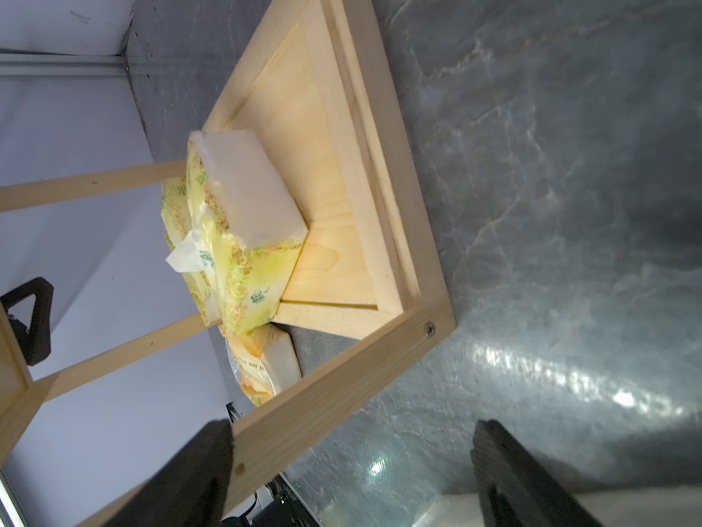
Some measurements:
> If I wanted my jaws lined up with the leg at (335,392), how far would I slide sideways?
0.6 centimeters left
> How far must you still advance to be level with the leg at (335,392)?
Approximately 2.9 centimeters
